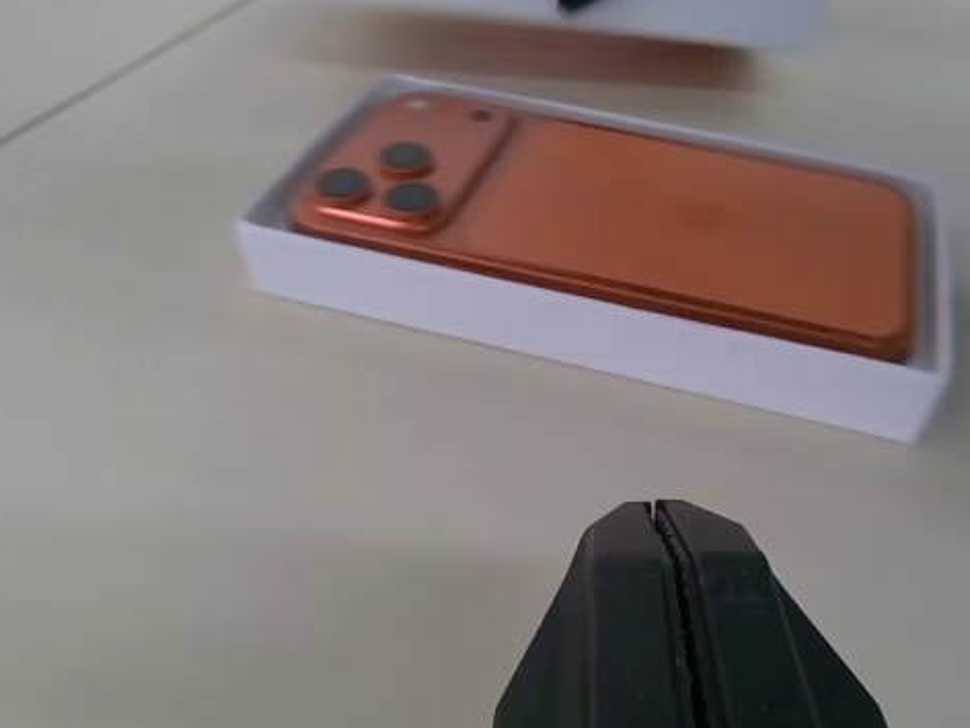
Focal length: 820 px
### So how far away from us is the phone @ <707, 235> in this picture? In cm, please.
roughly 21 centimeters

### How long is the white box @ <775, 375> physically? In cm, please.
roughly 18 centimeters

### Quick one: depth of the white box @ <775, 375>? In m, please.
roughly 0.19 meters

